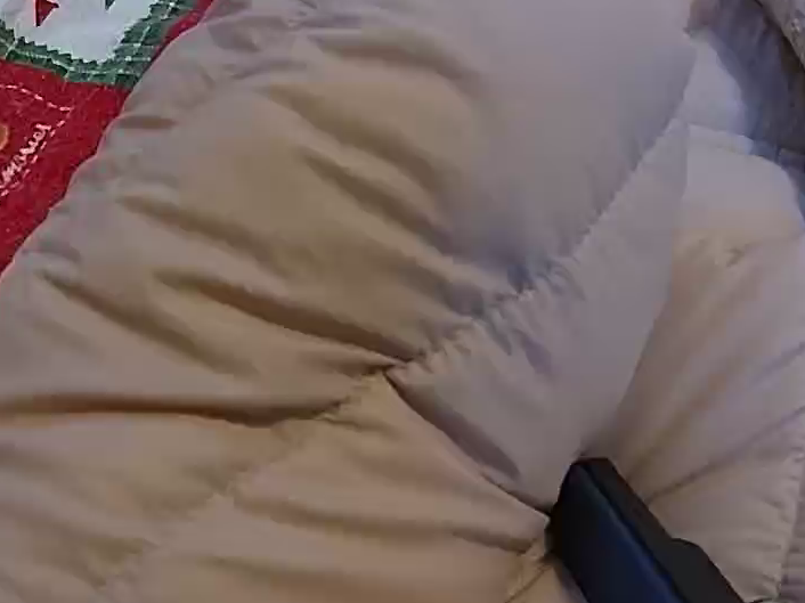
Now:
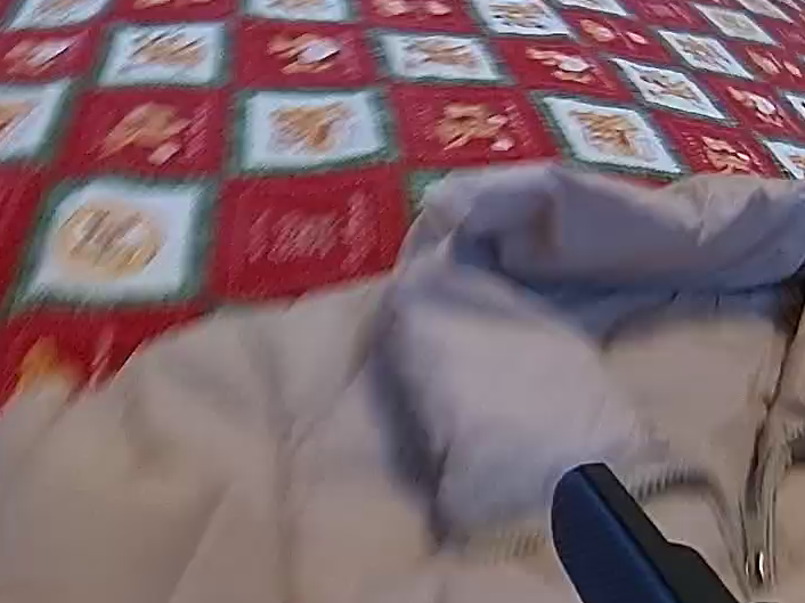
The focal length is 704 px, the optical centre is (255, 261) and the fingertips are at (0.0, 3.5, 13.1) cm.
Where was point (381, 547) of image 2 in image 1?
[760, 209]
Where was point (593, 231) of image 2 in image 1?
out of view
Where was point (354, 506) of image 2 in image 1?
[726, 159]
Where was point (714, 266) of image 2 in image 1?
out of view
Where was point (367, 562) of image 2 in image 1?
[746, 222]
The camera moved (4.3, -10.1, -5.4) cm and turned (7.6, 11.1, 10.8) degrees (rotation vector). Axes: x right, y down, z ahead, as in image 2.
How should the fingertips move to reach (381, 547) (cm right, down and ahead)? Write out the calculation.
Same point in image 1: (760, 209)
Lens distortion: too large to triangulate
Depth by eye: about 19.7 cm
Right of the camera: about 3.8 cm
Down from the camera: about 8.6 cm
From the fingertips = (right, down, depth) - fingertips = (3.8, 8.6, 19.7) - (0.0, 3.5, 13.1) = (3.8, 5.1, 6.6) cm
Between the fingers? no
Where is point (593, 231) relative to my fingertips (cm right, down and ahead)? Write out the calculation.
Same point in image 1: out of view, so can't triangulate
Depth by eye: about 24.3 cm
Right of the camera: about 12.7 cm
Down from the camera: about -1.1 cm
From the fingertips = (right, down, depth) - fingertips = (12.7, -1.1, 24.3) - (0.0, 3.5, 13.1) = (12.7, -4.6, 11.2) cm
Between the fingers? no
